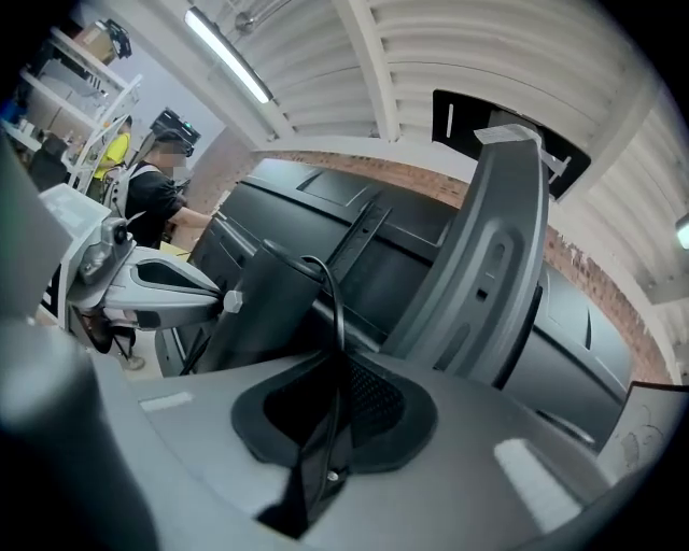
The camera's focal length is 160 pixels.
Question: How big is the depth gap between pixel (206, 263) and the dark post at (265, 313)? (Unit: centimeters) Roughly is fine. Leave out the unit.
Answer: 11

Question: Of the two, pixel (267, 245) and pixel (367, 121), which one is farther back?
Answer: pixel (367, 121)

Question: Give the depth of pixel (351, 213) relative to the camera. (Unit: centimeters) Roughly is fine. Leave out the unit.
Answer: 25

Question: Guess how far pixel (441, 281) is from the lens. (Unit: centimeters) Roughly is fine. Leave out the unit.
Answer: 9

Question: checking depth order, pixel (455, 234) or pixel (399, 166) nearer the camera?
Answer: pixel (455, 234)

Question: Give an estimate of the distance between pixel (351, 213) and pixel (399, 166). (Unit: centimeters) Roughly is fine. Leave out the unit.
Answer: 113

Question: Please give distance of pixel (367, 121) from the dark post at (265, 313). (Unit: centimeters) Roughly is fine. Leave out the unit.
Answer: 187

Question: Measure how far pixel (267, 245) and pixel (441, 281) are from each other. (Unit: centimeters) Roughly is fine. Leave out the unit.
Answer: 11

